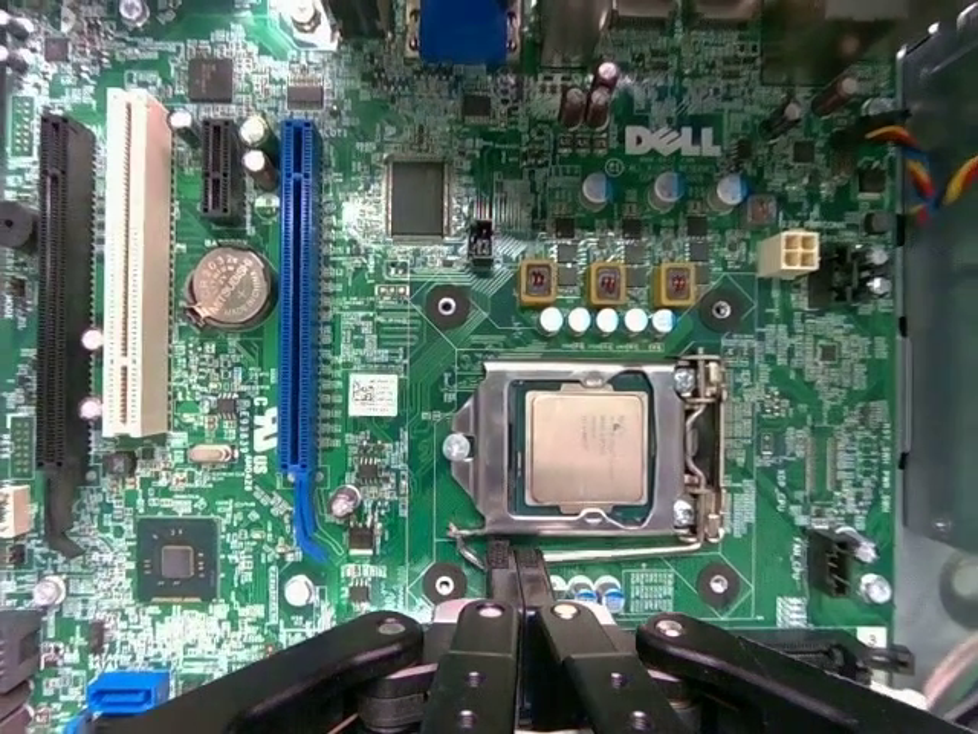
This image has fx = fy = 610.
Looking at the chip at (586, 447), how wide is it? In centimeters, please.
3.2 cm

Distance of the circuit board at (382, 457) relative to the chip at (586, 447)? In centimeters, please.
5.4 cm

